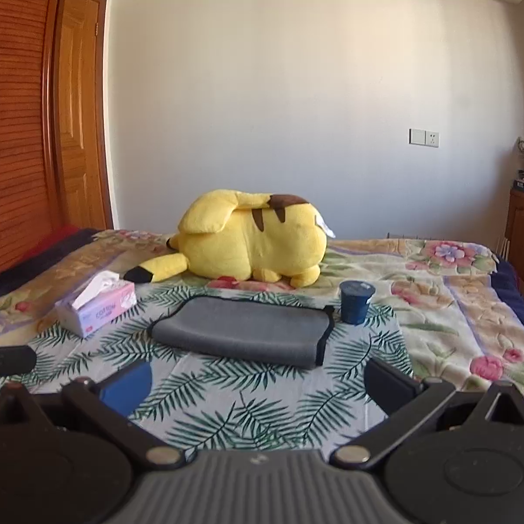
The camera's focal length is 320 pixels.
1. Suppose an object were set at the exact midpoint of the plush toy and the cup. Would it show up left of the plush toy in the image?
No
2. Which is nearer the left edge of the frame, the cup or the plush toy?
The plush toy
3. Suppose the lens faces south horizontally: is the tissue box at x=118, y=299 more to the west or east of the image centre?
East
